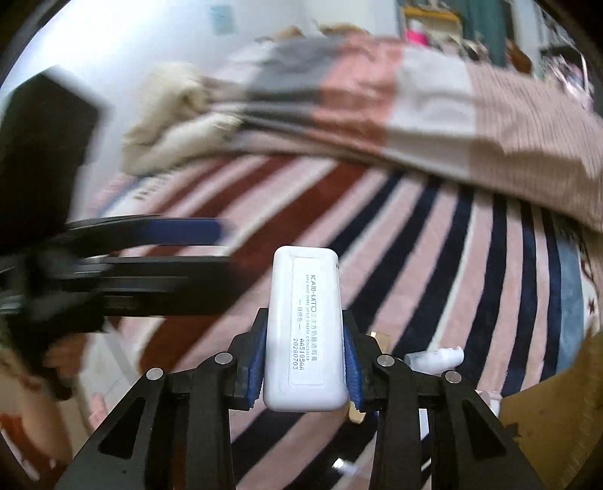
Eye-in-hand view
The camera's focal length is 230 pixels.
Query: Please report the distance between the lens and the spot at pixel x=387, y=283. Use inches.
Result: 9.8
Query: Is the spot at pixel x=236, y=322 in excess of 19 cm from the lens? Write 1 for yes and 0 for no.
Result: 1
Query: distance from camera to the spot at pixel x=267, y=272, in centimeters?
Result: 28.5
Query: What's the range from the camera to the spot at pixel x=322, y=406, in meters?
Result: 0.080
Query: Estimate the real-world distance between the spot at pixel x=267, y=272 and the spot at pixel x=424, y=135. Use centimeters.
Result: 33.6
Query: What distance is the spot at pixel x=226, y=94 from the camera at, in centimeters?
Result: 49.1
